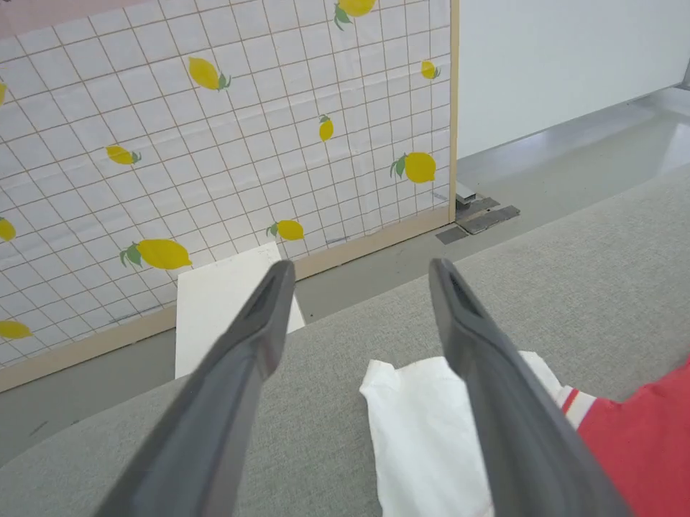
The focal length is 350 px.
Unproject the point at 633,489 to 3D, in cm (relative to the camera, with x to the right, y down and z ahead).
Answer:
(15.1, 12.2, 17.8)

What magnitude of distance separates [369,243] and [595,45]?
93.3 centimetres

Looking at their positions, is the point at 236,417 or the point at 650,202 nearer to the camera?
the point at 236,417

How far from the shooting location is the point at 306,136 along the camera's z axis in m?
0.685

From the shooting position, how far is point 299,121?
2.176ft

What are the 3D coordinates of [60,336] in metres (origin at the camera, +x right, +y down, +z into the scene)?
(-0.618, 0.170, 0.752)

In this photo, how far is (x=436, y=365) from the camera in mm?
253

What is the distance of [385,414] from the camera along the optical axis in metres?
0.232

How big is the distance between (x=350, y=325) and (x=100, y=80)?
54.6 centimetres

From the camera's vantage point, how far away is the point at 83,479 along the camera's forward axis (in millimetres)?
254

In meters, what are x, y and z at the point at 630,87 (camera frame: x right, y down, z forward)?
(0.999, -0.597, 1.156)

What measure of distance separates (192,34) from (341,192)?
403 millimetres

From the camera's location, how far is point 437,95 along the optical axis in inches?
28.88

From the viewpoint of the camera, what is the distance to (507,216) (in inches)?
37.83

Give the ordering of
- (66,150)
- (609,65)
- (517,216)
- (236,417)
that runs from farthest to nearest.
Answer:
1. (609,65)
2. (517,216)
3. (66,150)
4. (236,417)

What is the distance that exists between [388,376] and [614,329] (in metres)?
0.172

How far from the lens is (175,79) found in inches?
21.82

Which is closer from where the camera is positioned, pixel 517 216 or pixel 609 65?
pixel 517 216

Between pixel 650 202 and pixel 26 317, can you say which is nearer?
pixel 650 202

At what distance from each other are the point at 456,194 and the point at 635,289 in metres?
0.716

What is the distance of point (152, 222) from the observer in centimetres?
67.7

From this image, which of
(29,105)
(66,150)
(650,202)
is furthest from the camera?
(66,150)

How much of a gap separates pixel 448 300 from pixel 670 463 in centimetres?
20.3
